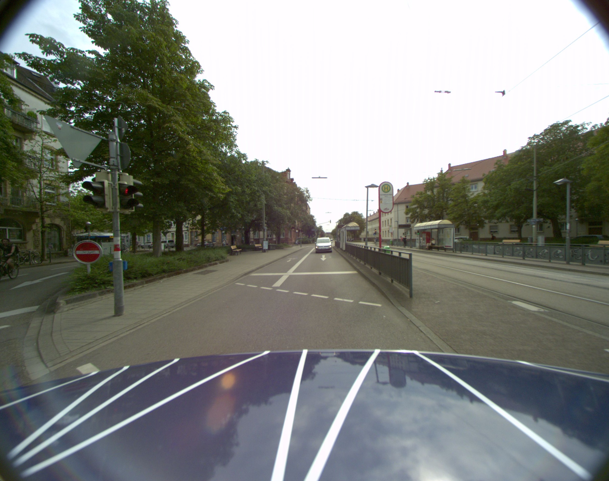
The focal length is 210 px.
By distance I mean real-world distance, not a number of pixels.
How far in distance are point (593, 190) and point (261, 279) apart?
28.5m

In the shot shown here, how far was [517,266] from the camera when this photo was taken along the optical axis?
10397mm

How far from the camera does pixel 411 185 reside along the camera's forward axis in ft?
186

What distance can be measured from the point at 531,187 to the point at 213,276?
110ft

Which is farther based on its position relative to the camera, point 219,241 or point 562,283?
point 219,241

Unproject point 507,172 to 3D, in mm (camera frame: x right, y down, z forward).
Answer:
(27532, -9615, 29215)

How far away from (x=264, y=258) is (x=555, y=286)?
15288mm

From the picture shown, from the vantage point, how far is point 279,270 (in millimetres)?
11736

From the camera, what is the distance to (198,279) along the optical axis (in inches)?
349

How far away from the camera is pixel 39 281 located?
382 inches

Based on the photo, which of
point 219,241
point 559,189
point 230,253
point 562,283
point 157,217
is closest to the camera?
point 562,283

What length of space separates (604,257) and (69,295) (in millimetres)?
19376

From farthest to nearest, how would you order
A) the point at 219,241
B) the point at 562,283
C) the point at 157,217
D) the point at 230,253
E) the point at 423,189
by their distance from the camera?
the point at 423,189 > the point at 219,241 > the point at 230,253 > the point at 157,217 > the point at 562,283

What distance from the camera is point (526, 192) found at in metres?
24.3

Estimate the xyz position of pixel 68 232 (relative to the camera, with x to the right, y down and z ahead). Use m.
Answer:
(-25.36, -1.12, 22.85)

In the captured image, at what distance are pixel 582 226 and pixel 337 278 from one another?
48.7m

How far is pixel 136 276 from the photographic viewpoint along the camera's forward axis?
722 cm

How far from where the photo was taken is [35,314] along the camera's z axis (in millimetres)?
5330

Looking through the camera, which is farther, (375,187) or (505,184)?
(505,184)

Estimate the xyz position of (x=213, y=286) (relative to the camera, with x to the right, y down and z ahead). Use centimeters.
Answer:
(-342, 160, 794)

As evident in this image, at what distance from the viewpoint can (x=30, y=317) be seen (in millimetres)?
5106

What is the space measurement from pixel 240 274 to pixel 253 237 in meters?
40.6
